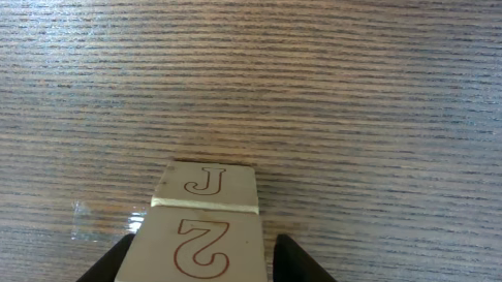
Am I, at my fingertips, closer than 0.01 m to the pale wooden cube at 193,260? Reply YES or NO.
NO
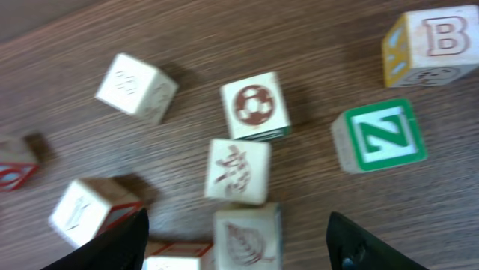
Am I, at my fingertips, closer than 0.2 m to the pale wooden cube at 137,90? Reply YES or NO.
YES
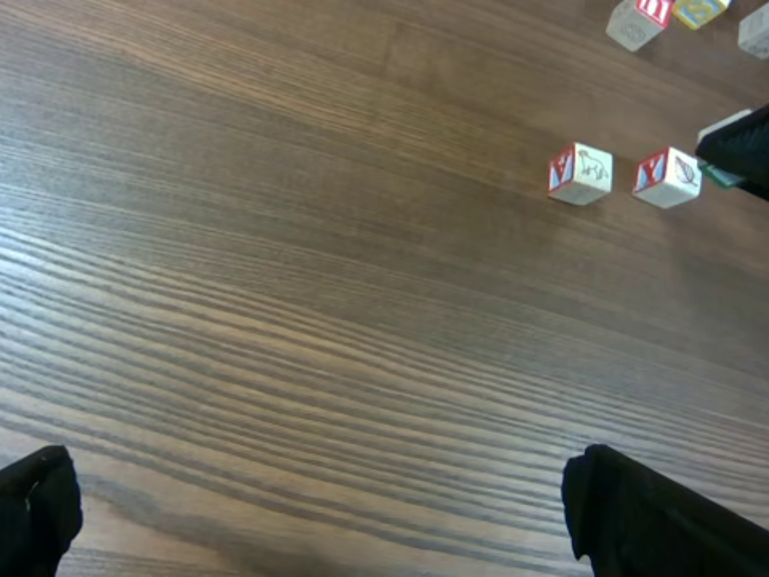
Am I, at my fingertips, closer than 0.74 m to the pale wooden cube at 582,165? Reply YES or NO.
YES
